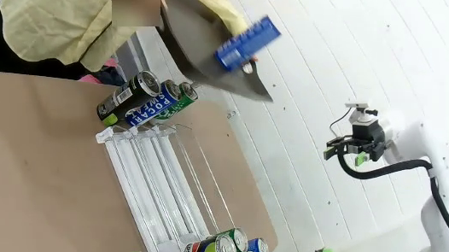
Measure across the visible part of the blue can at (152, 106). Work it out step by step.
True span ≈ 12.8 cm
Edges: (132, 125), (178, 85)
Span in pixels = √((178 - 132)² + (125 - 85)²) = 61 px
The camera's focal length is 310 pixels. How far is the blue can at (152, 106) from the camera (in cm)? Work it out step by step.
Distance = focal length · true span / span in pixels = 310 · 12.8 / 61 = 65.0 cm
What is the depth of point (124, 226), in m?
0.55
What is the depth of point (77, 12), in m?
0.54
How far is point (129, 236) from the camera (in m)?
0.55
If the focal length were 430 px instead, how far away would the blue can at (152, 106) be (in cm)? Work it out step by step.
Distance = focal length · true span / span in pixels = 430 · 12.8 / 61 = 90.2 cm
